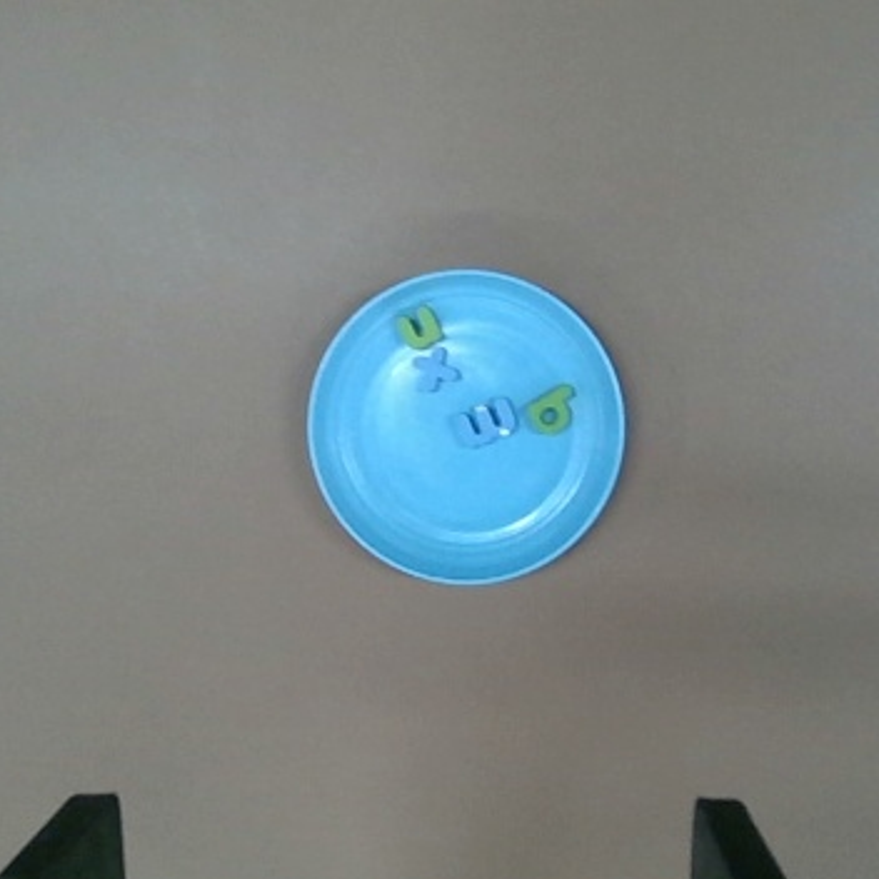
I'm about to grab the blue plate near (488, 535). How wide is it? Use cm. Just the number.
20.3
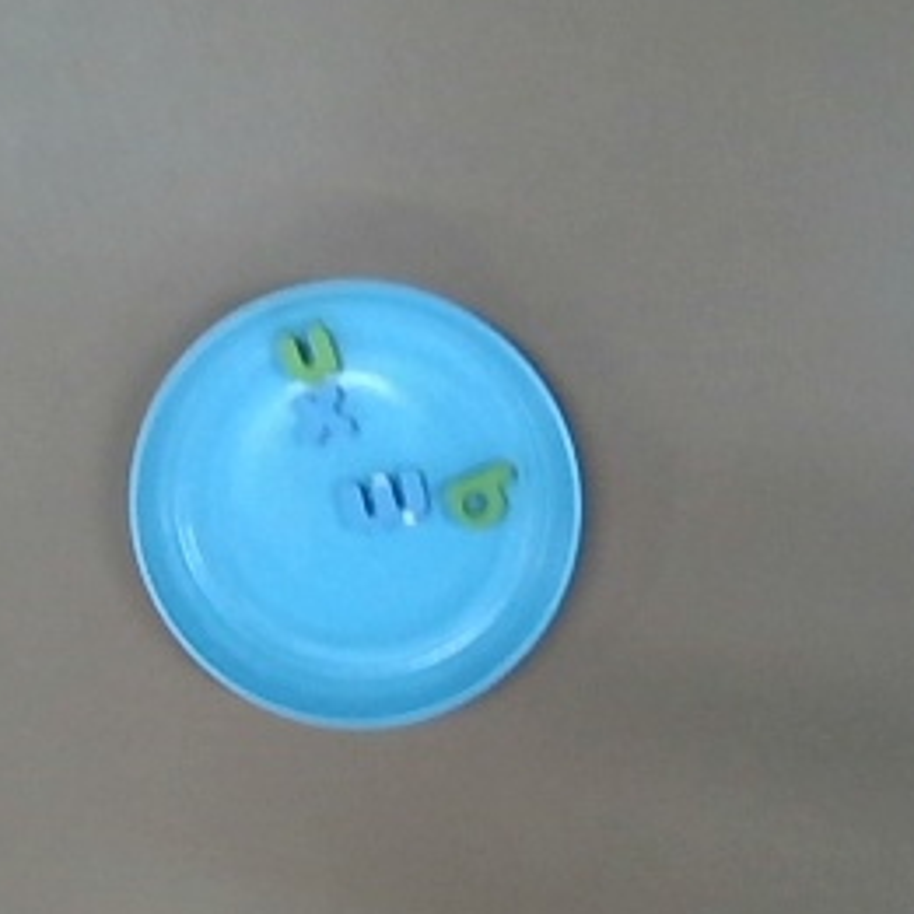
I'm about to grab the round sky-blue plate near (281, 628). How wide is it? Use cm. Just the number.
20.1
